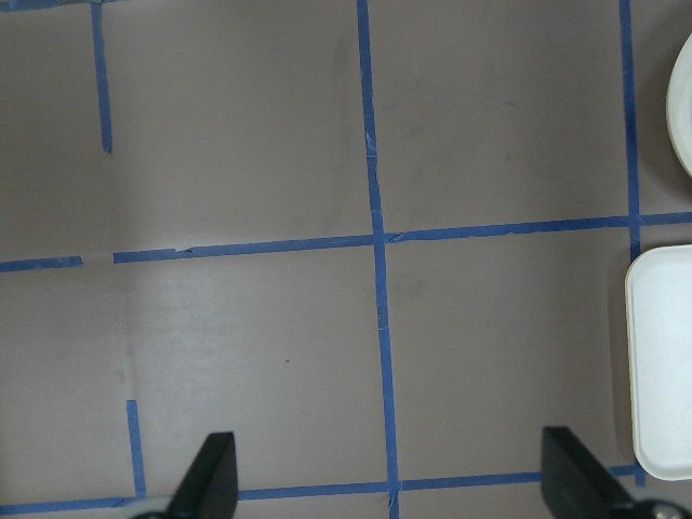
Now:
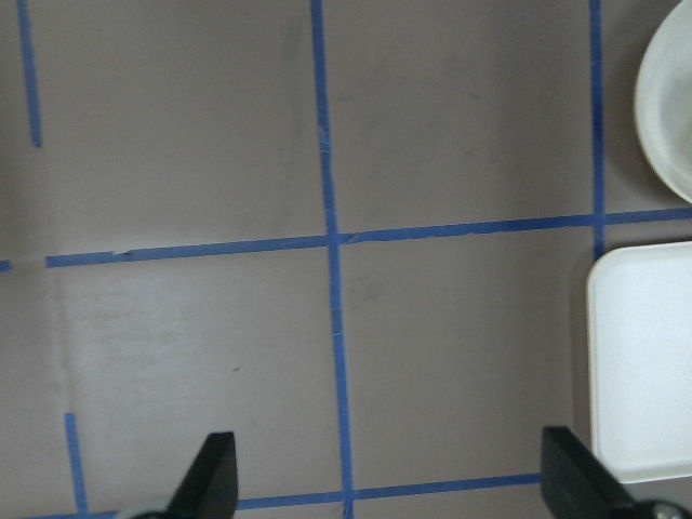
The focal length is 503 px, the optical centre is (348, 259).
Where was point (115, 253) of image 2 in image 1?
[177, 250]
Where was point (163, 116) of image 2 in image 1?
[225, 125]
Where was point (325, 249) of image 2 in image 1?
[372, 247]
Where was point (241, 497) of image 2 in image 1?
[290, 485]
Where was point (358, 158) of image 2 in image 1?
[403, 162]
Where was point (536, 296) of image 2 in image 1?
[574, 294]
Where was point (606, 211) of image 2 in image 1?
[641, 212]
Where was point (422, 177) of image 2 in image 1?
[463, 180]
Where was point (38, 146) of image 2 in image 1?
[108, 152]
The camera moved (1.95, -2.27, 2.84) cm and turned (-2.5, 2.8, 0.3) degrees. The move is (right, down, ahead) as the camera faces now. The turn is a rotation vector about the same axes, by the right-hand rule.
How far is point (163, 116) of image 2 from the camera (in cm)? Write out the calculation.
Match in image 1: (225, 125)
Lens distortion: small
Without the rotation = (225, 125) rotated by (2.5, -2.8, -0.3) degrees = (196, 100)
Shift in x = 196 − 163 = 33 px
Pixels from centre = 196 − 348 = -152 px
Depth = (focal length × move right − pixels from centre × move ahead) / shift = (503 × 1.95 − (-152) × 2.84) / 33 = (980.85 − (-431.68)) / 33 = 1412.53 / 33 = 42.8 cm
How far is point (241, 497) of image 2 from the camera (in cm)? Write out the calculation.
Match in image 1: (290, 485)
Lens distortion: small
Without the rotation = (290, 485) rotated by (2.5, -2.8, -0.3) degrees = (267, 461)
Shift in y = 461 − 497 = -36 px
Pixels from centre = 461 − 259 = 202 px
Depth = (focal length × move down − pixels from centre × move ahead) / shift = (503 × (-2.27) − 202 × 2.84) / (-36) = (-1141.81 − 573.68) / (-36) = -1715.49 / (-36) = 47.7 cm
